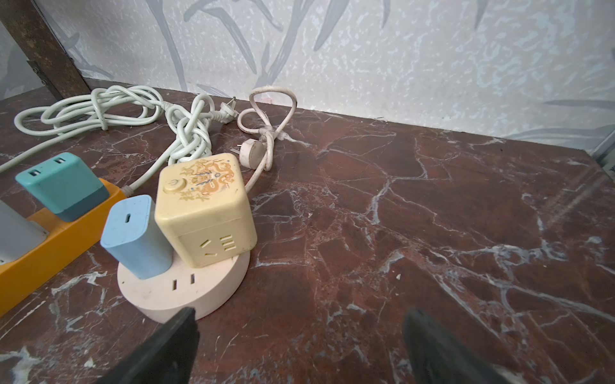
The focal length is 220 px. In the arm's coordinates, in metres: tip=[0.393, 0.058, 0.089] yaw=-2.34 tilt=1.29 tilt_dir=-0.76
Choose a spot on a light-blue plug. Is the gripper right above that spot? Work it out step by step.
Light-blue plug: at (133, 239)
Going straight down, the gripper lands at: (304, 364)
Offset right in the image ≈ -0.111 m
Offset up in the image ≈ 0.047 m
Image right, in the arm's axes = (cos(yaw), sin(yaw)) = (cos(-2.34), sin(-2.34)) = (-0.696, -0.718)
Image up, in the arm's axes = (-sin(yaw), cos(yaw)) = (0.718, -0.696)
Move = offset right · image right + offset up · image up = -0.111 · (-0.696, -0.718) + 0.047 · (0.718, -0.696) = (0.111, 0.047) m
Target = tip + move = (0.393, 0.058) + (0.111, 0.047) = (0.504, 0.105) m
Distance to move = √(0.111² + 0.047²) = 0.121 m
Lined up (within 0.02 m)? 0.121 ≥ 0.02, so no
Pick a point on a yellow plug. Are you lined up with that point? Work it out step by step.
Yellow plug: at (203, 213)
Going straight down, the gripper lands at: (304, 364)
Offset right in the image ≈ -0.063 m
Offset up in the image ≈ 0.056 m
Image right, in the arm's axes = (cos(yaw), sin(yaw)) = (cos(-2.34), sin(-2.34)) = (-0.696, -0.718)
Image up, in the arm's axes = (-sin(yaw), cos(yaw)) = (0.718, -0.696)
Move = offset right · image right + offset up · image up = -0.063 · (-0.696, -0.718) + 0.056 · (0.718, -0.696) = (0.084, 0.006) m
Target = tip + move = (0.393, 0.058) + (0.084, 0.006) = (0.477, 0.064) m
Distance to move = √(0.084² + 0.006²) = 0.084 m
Lined up (within 0.02 m)? 0.084 ≥ 0.02, so no
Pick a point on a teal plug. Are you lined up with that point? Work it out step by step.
Teal plug: at (61, 181)
Going straight down, the gripper lands at: (304, 364)
Offset right in the image ≈ -0.211 m
Offset up in the image ≈ 0.106 m
Image right, in the arm's axes = (cos(yaw), sin(yaw)) = (cos(-2.34), sin(-2.34)) = (-0.696, -0.718)
Image up, in the arm's axes = (-sin(yaw), cos(yaw)) = (0.718, -0.696)
Move = offset right · image right + offset up · image up = -0.211 · (-0.696, -0.718) + 0.106 · (0.718, -0.696) = (0.223, 0.078) m
Target = tip + move = (0.393, 0.058) + (0.223, 0.078) = (0.616, 0.136) m
Distance to move = √(0.223² + 0.078²) = 0.236 m
Lined up (within 0.02 m)? 0.236 ≥ 0.02, so no
